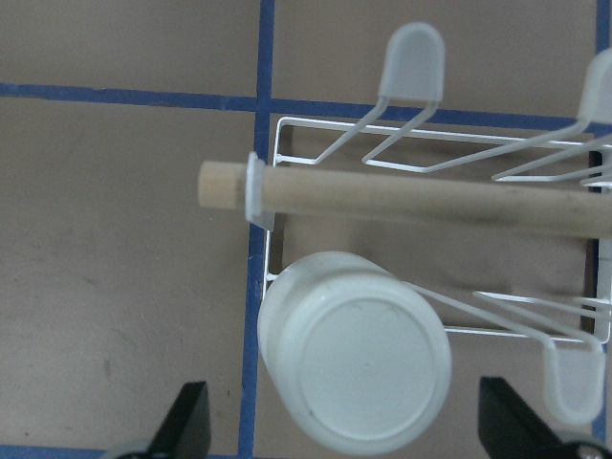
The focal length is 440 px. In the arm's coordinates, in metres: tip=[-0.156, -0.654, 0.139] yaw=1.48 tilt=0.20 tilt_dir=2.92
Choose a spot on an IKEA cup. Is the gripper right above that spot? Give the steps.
IKEA cup: pixel (360, 378)
Spot straight below the gripper: (341, 392)
Error right in the image ≈ 0.004 m
Error up in the image ≈ 0.010 m
Image right, in the arm's axes = (cos(yaw), sin(yaw)) = (cos(1.48), sin(1.48)) = (0.091, 0.996)
Image up, in the arm's axes = (-sin(yaw), cos(yaw)) = (-0.996, 0.091)
Move = error right × image right + error up × image up = 0.004 × (0.091, 0.996) + 0.010 × (-0.996, 0.091) = (-0.010, 0.005) m
New position = tip + move = (-0.156, -0.654) + (-0.010, 0.005) = (-0.166, -0.649) m
Length of the move = √((-0.010)² + 0.005²) = 0.011 m
Lined up (within 0.02 m)? 0.011 < 0.02, so yes
